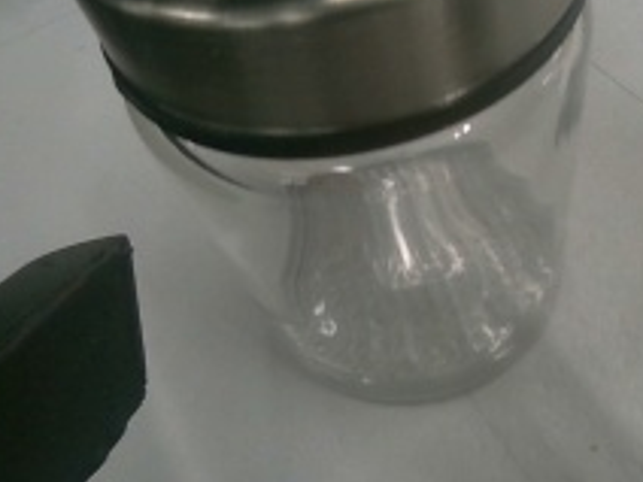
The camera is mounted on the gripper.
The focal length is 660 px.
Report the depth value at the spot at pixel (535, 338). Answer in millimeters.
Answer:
151 millimeters
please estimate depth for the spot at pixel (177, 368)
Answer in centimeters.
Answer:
17.1 centimeters
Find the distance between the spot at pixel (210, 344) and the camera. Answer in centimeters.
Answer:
17.3 centimeters
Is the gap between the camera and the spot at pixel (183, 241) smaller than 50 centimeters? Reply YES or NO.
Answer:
YES
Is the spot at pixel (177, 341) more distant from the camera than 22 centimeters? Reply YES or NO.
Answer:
NO
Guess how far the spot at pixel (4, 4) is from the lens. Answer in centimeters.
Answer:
28.0 centimeters
